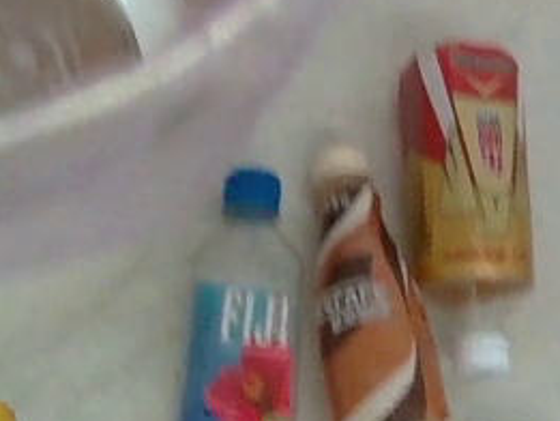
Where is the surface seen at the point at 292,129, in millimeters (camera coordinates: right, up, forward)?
(8, 49, 504)

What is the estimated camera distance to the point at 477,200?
1.452 ft

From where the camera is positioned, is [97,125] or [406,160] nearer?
[97,125]

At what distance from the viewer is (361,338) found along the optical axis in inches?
16.17

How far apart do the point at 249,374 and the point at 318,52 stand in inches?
8.78

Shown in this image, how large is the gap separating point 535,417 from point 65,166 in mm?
381

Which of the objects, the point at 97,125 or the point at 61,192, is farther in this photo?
the point at 61,192

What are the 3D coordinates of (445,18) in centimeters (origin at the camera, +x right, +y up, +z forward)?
(11.3, 13.1, 56.1)

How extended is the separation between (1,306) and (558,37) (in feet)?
1.321

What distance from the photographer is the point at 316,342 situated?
45.1cm

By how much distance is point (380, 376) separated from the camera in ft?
1.314

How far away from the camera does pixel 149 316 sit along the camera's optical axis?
0.447 metres

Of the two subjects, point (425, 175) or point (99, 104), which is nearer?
point (99, 104)

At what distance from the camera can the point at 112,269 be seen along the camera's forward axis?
442 millimetres

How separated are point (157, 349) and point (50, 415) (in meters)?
0.059

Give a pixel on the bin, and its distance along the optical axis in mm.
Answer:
[104, 177], 189 mm

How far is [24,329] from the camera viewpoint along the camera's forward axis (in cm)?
43.1

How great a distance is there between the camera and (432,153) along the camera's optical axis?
460 millimetres
